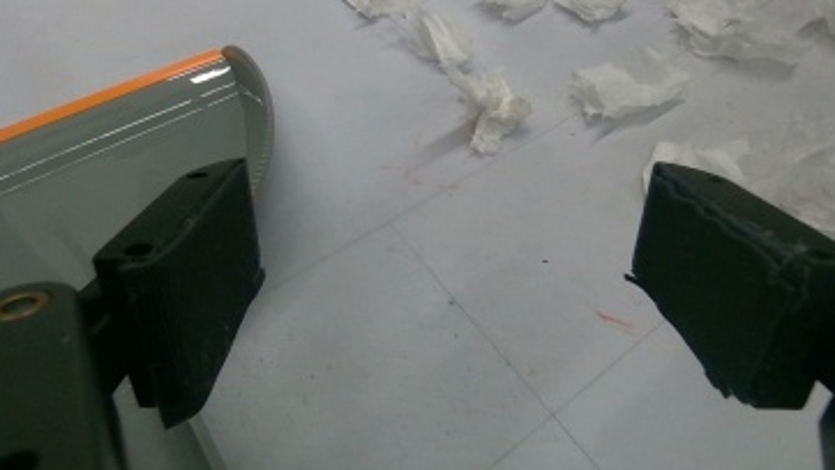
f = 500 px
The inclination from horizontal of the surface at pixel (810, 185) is 71°.
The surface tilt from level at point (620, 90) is 9°.
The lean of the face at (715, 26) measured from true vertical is 85°.
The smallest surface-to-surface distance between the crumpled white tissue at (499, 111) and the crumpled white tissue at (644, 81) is 2.9 cm.
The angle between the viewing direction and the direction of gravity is 34°.
